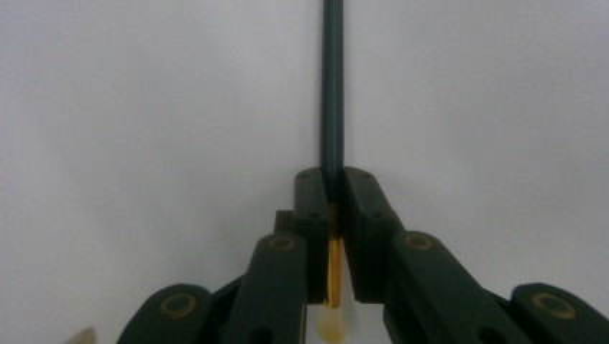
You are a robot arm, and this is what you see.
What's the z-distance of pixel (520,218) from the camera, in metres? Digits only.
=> 0.114
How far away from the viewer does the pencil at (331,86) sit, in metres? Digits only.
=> 0.105
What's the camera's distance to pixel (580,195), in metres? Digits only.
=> 0.112
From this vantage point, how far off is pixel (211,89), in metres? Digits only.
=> 0.111
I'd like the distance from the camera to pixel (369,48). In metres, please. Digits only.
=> 0.109
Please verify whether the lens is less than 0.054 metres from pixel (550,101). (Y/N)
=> N
